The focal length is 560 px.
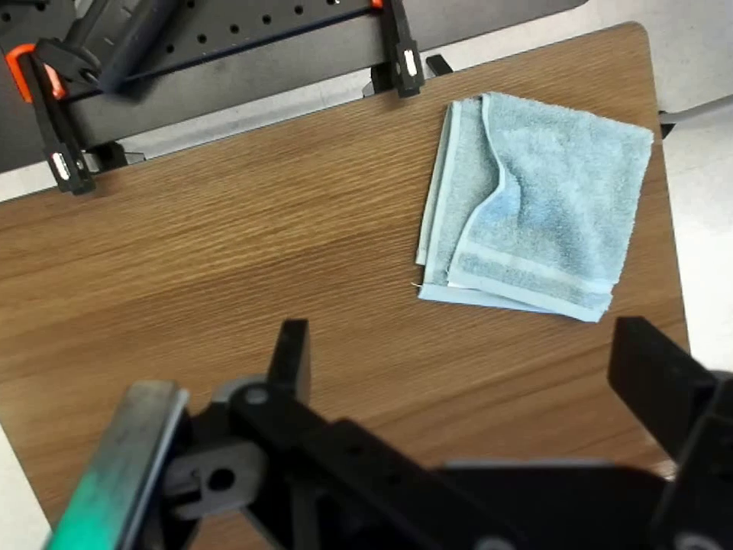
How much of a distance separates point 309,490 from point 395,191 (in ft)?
1.32

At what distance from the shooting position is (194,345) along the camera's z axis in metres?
0.49

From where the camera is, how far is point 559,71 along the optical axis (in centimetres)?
47.0

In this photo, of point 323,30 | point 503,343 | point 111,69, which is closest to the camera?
point 111,69

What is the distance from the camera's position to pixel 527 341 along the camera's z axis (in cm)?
52.3

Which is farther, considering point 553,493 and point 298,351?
point 298,351

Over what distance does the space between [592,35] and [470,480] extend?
47.3 centimetres

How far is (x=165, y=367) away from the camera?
48.7 centimetres

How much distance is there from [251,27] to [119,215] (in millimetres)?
181

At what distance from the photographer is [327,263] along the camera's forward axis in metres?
0.48

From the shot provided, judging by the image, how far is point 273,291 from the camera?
1.587 feet

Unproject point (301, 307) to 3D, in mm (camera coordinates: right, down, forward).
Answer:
(-56, 28, 490)

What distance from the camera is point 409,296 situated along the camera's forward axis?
500mm

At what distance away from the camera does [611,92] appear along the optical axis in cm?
47.9

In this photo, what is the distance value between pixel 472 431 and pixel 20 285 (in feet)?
1.37

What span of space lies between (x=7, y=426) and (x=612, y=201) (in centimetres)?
55.6

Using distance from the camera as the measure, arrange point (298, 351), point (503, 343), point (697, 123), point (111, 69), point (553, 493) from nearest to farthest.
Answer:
1. point (553, 493)
2. point (298, 351)
3. point (111, 69)
4. point (503, 343)
5. point (697, 123)

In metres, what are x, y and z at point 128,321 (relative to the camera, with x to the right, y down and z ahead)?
(-0.201, 0.040, 0.475)

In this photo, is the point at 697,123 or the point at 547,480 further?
the point at 697,123

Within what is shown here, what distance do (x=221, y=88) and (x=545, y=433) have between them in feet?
1.42

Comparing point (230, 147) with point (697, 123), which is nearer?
point (230, 147)

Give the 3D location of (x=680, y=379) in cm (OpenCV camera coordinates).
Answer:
(6.9, 2.3, 12.2)

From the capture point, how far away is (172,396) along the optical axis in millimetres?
111
